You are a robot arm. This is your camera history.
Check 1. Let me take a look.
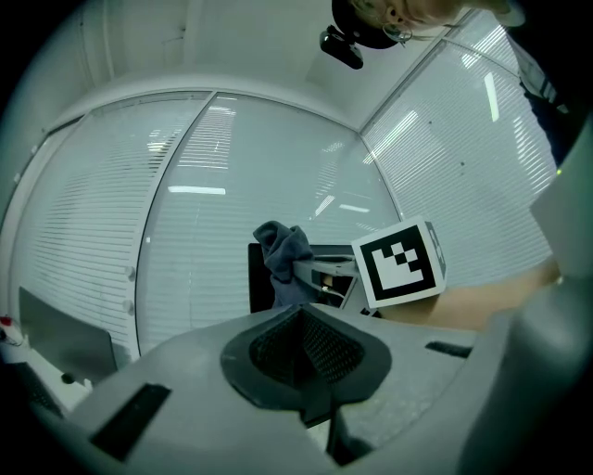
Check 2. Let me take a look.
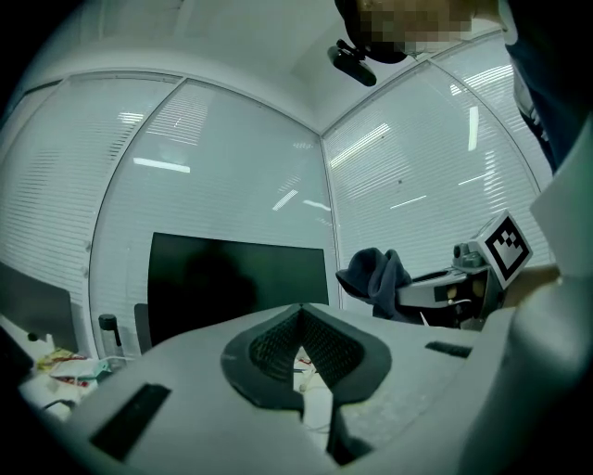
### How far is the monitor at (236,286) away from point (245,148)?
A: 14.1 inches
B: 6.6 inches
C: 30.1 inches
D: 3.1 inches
C

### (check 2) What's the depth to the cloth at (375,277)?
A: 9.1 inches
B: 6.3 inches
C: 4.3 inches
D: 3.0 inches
B

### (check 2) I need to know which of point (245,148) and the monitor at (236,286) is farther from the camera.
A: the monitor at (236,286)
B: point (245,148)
B

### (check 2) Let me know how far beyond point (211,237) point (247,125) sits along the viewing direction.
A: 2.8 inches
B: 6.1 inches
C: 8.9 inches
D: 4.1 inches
C

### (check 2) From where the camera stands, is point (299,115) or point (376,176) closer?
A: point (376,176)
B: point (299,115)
A

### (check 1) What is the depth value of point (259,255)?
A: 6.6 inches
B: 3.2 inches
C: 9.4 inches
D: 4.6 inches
C

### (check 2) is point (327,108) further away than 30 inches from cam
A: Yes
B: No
A

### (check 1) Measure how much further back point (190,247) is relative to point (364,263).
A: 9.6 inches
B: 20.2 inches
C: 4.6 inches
A

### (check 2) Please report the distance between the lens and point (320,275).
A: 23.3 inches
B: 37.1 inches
A

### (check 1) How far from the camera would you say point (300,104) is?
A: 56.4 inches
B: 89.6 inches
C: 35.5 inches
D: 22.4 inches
C

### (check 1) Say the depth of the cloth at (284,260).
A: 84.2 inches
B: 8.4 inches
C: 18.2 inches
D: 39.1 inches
B

